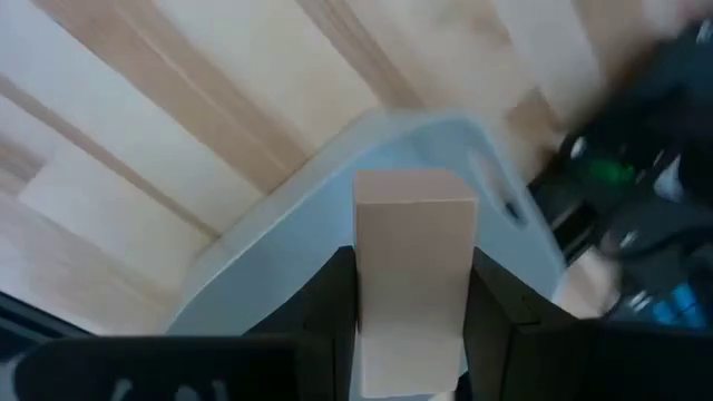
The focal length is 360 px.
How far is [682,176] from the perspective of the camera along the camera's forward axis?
21.3 cm

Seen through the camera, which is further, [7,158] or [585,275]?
[585,275]

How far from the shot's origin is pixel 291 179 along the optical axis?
0.750 ft

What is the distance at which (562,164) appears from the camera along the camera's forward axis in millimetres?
272

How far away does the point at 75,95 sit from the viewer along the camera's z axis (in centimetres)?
18.3

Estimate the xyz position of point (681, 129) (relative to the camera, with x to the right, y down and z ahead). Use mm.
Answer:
(188, -42, 208)

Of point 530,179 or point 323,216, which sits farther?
point 530,179

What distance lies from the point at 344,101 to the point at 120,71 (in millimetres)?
121

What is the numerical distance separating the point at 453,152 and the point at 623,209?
0.134 metres

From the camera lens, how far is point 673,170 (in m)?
0.217

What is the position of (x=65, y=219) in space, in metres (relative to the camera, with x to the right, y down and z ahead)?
(-0.170, 0.010, 0.206)

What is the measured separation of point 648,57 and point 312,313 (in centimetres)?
33.1

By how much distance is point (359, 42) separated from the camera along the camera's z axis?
0.210 meters

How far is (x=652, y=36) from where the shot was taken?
264mm

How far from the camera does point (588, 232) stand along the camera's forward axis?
288 mm

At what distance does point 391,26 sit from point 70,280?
0.250m

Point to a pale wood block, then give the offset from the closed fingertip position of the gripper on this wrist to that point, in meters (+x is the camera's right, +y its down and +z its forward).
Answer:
[411, 256], offset (0.003, -0.005, -0.019)

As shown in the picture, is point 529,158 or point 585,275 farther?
point 585,275
